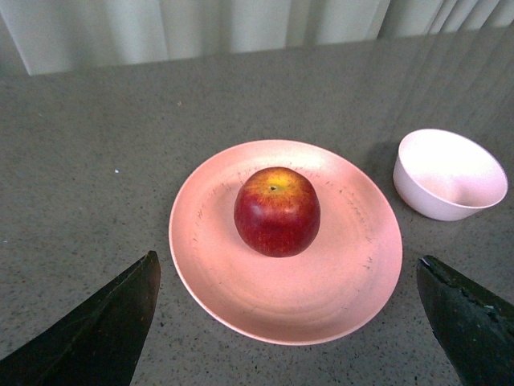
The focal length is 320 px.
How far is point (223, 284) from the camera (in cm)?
29.1
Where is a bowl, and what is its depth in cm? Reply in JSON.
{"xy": [448, 178], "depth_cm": 39.5}
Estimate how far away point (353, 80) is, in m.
0.539
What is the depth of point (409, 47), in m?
0.636
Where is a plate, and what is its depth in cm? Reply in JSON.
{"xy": [313, 297], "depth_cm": 28.9}
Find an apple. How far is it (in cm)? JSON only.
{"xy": [277, 212], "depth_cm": 26.5}
